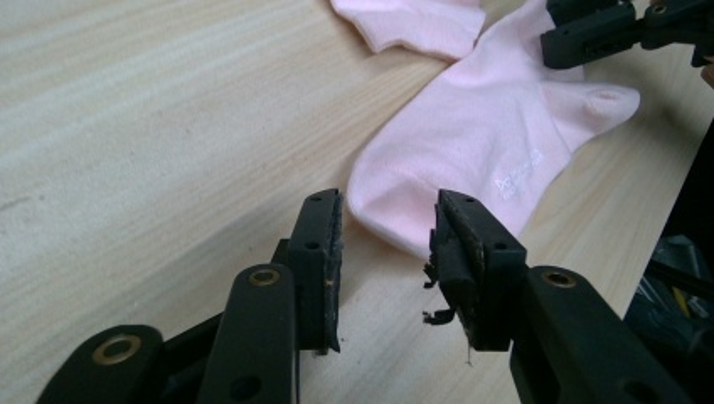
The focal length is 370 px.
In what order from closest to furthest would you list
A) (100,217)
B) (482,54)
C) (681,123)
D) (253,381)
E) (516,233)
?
(253,381)
(100,217)
(516,233)
(482,54)
(681,123)

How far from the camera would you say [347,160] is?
141mm

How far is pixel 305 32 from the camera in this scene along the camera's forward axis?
0.151 metres

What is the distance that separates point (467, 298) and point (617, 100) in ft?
0.587

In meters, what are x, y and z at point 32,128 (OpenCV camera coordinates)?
(-0.092, -0.021, 0.103)

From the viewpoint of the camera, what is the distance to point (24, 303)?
0.299 feet

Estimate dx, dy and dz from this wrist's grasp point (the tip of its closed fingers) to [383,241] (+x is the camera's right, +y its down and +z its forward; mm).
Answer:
(0, 7, 23)

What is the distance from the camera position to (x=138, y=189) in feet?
0.358

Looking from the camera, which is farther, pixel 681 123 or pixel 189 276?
pixel 681 123

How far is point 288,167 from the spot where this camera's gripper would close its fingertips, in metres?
0.043

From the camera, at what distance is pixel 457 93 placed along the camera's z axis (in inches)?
6.67

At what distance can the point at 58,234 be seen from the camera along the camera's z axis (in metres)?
0.098

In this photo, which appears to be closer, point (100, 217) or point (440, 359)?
point (100, 217)

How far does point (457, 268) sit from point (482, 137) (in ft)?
0.313

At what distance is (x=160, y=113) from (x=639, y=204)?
0.817 feet

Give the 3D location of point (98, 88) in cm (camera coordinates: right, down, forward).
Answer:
(-8.1, -3.6, 11.3)

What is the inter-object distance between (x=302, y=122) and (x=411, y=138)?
4.2cm

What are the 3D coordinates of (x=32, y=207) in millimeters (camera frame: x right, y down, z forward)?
(-87, 1, 97)

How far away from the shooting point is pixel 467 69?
177 mm

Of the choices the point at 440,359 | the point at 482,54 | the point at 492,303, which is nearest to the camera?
the point at 492,303

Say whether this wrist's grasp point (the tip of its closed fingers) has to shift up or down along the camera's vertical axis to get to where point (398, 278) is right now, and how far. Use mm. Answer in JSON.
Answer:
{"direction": "down", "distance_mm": 21}

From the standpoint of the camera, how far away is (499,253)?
69 millimetres

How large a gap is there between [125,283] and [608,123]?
23.1 cm

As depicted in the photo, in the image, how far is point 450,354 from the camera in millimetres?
133

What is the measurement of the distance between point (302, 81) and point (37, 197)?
9.2cm

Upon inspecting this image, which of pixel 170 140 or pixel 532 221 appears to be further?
pixel 532 221

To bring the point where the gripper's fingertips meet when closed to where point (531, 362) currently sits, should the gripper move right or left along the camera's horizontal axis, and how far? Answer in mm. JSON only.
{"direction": "right", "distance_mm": 23}
